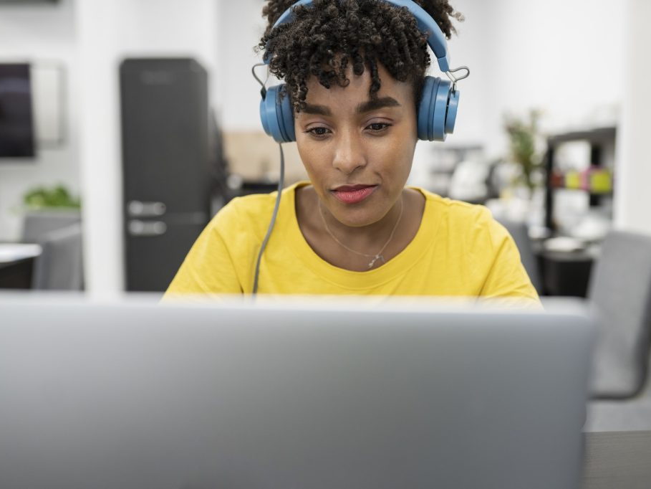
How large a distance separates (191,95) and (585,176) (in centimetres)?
219

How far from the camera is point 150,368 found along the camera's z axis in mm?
445

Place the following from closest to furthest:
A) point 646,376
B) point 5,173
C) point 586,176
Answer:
point 646,376
point 586,176
point 5,173

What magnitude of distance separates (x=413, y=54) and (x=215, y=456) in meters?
0.67

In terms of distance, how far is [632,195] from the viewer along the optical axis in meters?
2.19

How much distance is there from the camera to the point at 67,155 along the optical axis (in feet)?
14.6

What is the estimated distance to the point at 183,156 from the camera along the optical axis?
324cm

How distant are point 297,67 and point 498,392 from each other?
62 cm

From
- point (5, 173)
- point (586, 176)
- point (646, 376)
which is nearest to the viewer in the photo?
point (646, 376)

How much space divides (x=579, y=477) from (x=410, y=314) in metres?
0.18

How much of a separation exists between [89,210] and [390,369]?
3.07 metres

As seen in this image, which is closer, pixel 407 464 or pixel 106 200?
pixel 407 464

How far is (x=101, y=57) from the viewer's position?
10.1 feet

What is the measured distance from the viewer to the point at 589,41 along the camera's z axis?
439 centimetres

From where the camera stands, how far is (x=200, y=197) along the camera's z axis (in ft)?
10.8

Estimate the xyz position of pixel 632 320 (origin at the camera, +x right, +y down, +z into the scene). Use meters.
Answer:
(0.92, 0.23, 1.69)

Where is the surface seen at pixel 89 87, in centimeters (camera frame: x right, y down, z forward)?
(-125, -83, 307)

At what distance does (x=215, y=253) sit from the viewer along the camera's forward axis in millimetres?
1022

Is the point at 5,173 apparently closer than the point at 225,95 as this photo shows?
Yes

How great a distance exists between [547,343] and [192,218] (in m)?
3.05

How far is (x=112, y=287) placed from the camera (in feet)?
10.8

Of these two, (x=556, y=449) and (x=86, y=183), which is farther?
(x=86, y=183)

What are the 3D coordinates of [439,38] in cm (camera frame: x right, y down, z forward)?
(18, -32, 89)
